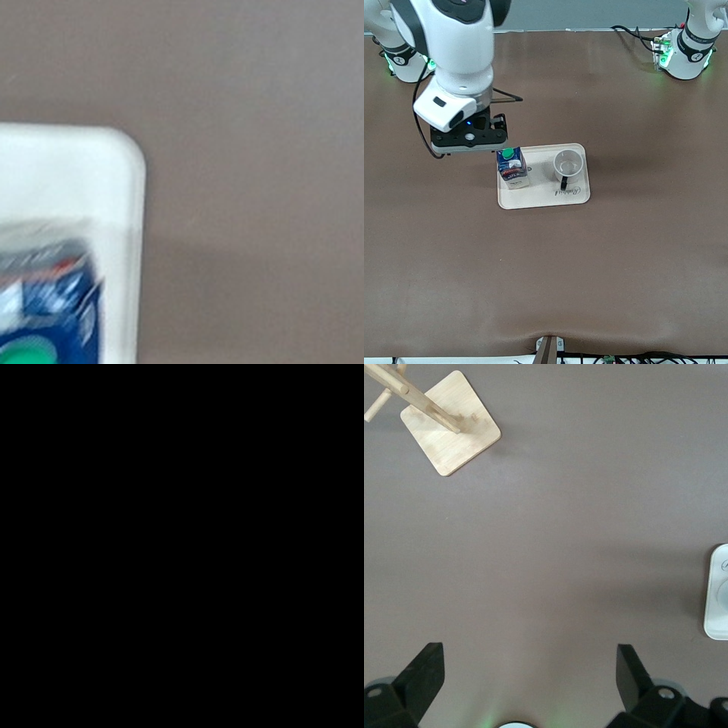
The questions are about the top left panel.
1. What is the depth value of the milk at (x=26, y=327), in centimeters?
35.3 cm.
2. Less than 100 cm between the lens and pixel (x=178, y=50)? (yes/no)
Yes.
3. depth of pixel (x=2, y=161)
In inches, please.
Somewhere near 21.3 in.
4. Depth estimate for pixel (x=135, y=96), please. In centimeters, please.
Estimated at 54.8 cm.
